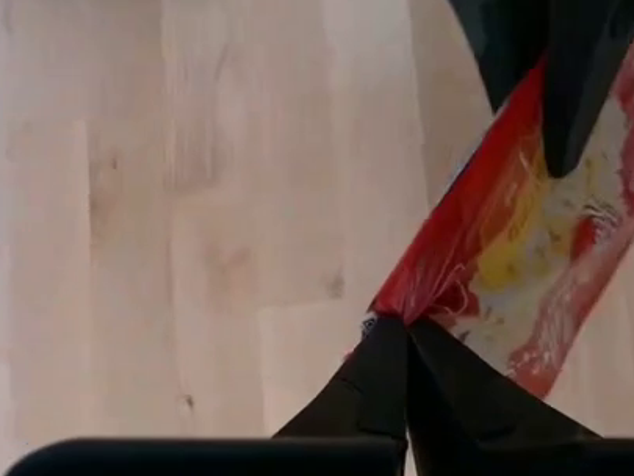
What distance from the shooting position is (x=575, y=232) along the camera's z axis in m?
0.140

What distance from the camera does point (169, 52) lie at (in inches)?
11.74

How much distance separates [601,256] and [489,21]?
7.9cm

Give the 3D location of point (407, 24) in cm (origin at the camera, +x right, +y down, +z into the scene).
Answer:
(4.9, -11.5, 27.4)

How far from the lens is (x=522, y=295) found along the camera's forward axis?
12.7 centimetres

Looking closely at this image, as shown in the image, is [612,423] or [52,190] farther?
[52,190]

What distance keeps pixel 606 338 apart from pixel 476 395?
0.206 m

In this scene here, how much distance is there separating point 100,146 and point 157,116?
3.7cm

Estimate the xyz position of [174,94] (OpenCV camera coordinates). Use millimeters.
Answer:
(-79, -80, 294)

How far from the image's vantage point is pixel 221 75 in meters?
0.290

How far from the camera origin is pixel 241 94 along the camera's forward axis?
286 millimetres

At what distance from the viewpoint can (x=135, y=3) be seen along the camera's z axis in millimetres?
307

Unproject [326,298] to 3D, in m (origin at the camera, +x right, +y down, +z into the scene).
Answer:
(0.005, 0.031, 0.262)

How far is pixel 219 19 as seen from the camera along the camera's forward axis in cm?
29.5

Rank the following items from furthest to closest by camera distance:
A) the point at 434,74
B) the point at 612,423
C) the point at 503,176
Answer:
the point at 434,74 > the point at 612,423 > the point at 503,176

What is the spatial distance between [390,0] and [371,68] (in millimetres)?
39

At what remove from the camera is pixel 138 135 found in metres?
0.295

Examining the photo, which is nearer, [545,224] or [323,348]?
[545,224]

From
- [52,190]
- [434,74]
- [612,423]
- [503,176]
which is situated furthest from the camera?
[52,190]

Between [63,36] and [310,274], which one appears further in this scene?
[63,36]

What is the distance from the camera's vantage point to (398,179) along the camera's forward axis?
10.37 inches

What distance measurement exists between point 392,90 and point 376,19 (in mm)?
41

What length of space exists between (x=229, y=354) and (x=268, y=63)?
0.160m
